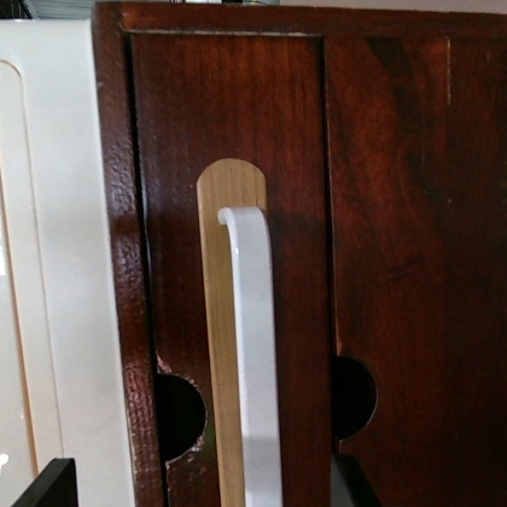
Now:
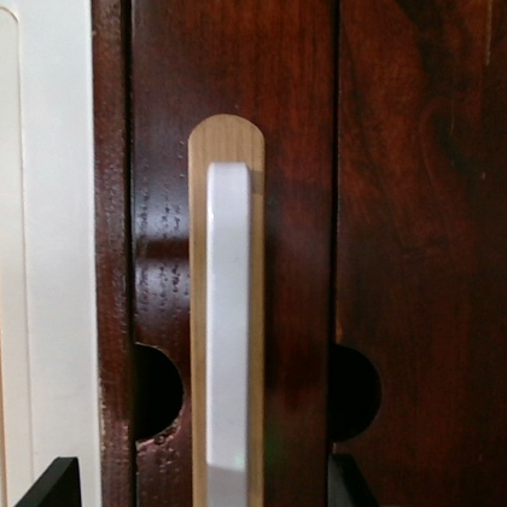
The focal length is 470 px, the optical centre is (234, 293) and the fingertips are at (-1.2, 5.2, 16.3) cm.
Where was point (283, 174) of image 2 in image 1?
[282, 209]
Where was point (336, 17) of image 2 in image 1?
[321, 65]
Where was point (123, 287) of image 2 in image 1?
[145, 323]
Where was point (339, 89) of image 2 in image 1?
[328, 131]
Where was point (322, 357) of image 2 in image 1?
[325, 368]
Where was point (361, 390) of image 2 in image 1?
[359, 392]
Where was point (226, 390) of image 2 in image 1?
[256, 400]
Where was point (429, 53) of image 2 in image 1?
[401, 96]
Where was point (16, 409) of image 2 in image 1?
[48, 447]
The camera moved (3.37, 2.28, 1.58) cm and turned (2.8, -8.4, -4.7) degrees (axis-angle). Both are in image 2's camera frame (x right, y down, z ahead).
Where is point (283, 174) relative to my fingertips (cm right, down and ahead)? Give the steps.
Match in image 1: (282, 209)
Lens distortion: small
With the camera's turn undone = (282, 209) rotated by (-2.8, 8.4, 4.7) degrees = (359, 238)
Shift in x = 359 - 283 = 76 px
Pixels from centre = 359 - 234 = 125 px
Depth = (focal length · move right - pixels from centre · move ahead) / shift = (470 · 3.37 - 125 · 1.58) / 76 = (1583.9 - 197.5) / 76 = 1386.4 / 76 = 18.2 cm
Right of the camera = (x - centre x) · depth / focal length = (283 - 234) · 18.2 / 470 = 1.9 cm
Down from the camera = (y - centre y) · depth / focal length = (174 - 293) · 18.2 / 470 = -4.6 cm
Offset = (right, down, depth) - fingertips = (1.9, -4.6, 18.2) - (-1.2, 5.2, 16.3) = (3.1, -9.8, 1.9) cm
Would closing now pinch that exact spot? no
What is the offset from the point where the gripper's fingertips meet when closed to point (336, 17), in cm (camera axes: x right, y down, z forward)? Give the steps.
Match in image 1: (321, 65)
Lens distortion: small
With the camera's turn undone = (321, 65) rotated by (-2.8, 8.4, 4.7) degrees = (410, 95)
Shift in y = 95 - 17 = 78 px
Pixels from centre = 95 - 293 = -198 px
Depth = (focal length · move down - pixels from centre · move ahead) / shift = (470 · 2.28 - (-198) · 1.58) / 78 = (1071.6 - (-312.84)) / 78 = 1384.44 / 78 = 17.7 cm
Right of the camera = (x - centre x) · depth / focal length = (336 - 234) · 17.7 / 470 = 3.8 cm
Down from the camera = (y - centre y) · depth / focal length = (17 - 293) · 17.7 / 470 = -10.4 cm
Offset = (right, down, depth) - fingertips = (3.8, -10.4, 17.7) - (-1.2, 5.2, 16.3) = (5.0, -15.6, 1.4) cm
Would closing now pinch that exact spot? no
